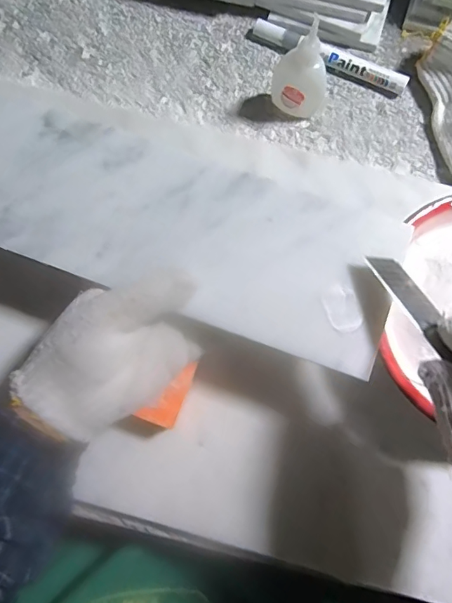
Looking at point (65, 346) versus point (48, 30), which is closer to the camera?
point (65, 346)

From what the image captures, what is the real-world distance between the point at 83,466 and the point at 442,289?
0.276m

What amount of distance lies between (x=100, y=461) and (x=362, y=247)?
0.230m

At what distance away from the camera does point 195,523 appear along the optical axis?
0.344 metres

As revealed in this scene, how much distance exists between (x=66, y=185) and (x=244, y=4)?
0.838ft

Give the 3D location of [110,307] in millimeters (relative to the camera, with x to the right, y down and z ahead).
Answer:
(-67, 3, 273)

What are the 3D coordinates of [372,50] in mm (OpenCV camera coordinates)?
(133, -228, 414)

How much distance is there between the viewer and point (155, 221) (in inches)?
11.89

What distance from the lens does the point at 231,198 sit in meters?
0.301

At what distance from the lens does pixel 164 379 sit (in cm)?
30.9

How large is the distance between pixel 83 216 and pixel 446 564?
1.141 feet

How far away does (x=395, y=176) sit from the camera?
390 millimetres

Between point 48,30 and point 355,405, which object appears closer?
point 355,405

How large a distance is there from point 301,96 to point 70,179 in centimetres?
19.9

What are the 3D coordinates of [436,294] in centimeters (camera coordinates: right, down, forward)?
(14.5, -0.5, 32.7)

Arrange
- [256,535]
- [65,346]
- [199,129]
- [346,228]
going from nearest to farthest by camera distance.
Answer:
[65,346] < [346,228] < [256,535] < [199,129]

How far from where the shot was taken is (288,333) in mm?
290

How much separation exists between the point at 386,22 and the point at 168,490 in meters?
0.441

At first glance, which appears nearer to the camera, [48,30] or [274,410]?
[274,410]

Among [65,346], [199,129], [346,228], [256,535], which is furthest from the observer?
[199,129]

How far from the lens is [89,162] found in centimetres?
30.7

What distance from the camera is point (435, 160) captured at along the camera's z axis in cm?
39.8

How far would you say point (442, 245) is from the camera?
34.2cm
